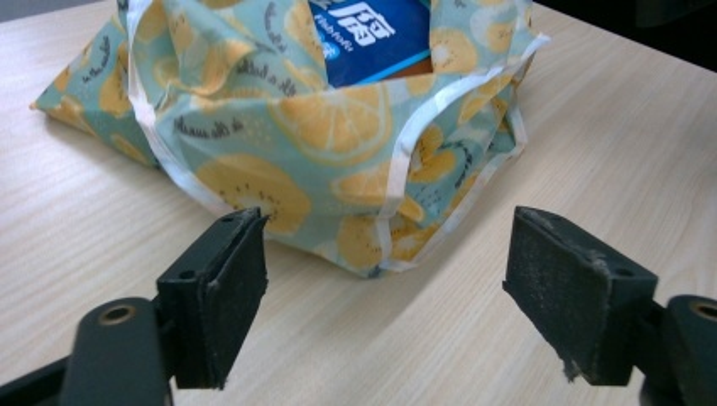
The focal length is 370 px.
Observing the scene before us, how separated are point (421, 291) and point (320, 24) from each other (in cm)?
18.8

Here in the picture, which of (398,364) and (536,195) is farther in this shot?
(536,195)

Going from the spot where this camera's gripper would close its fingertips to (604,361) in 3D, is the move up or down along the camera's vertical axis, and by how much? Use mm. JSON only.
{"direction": "down", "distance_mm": 23}

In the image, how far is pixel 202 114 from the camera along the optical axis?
13.8 cm

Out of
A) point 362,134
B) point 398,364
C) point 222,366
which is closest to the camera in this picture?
point 222,366

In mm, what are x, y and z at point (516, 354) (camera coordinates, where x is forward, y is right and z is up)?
(179, 77, -74)

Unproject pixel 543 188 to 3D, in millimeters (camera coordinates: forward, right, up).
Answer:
(255, 129, 10)

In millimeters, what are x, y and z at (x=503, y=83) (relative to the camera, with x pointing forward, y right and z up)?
(190, 75, 62)

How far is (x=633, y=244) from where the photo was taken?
9.06 inches

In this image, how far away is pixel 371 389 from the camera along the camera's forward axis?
163 mm

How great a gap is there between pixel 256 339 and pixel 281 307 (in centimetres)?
1.9

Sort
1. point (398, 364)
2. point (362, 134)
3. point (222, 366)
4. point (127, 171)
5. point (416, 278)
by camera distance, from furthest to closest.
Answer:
1. point (127, 171)
2. point (416, 278)
3. point (398, 364)
4. point (362, 134)
5. point (222, 366)

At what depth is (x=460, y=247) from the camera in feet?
0.711

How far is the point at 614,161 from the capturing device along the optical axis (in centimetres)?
28.1

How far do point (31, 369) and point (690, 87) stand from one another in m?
0.553

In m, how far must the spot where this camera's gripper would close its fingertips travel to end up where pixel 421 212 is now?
0.067

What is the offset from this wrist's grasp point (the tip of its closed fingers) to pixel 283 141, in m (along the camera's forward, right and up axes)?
(0.018, -0.037, 0.030)

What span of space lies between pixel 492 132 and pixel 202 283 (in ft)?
0.657

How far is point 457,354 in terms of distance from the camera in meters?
0.177

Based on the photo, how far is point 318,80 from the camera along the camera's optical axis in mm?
191

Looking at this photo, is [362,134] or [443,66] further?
[443,66]

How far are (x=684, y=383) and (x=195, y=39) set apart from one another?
7.23 inches

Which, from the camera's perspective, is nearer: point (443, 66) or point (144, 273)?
point (144, 273)

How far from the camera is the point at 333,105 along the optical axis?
0.432 ft

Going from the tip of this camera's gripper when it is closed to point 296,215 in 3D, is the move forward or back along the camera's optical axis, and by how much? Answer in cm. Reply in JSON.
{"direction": "forward", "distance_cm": 4.1}

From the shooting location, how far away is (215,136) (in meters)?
0.138

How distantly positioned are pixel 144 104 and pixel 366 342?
0.146m
